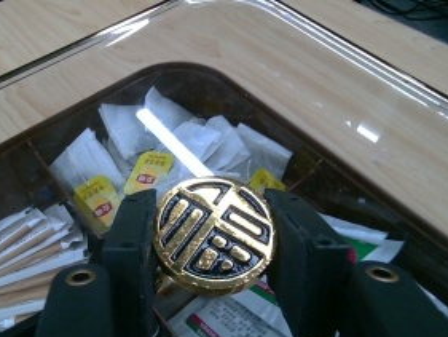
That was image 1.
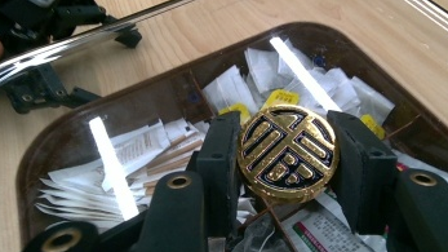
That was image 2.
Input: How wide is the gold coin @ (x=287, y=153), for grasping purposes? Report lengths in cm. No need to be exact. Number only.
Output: 3
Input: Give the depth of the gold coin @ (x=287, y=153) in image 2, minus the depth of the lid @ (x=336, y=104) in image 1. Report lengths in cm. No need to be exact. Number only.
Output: -21
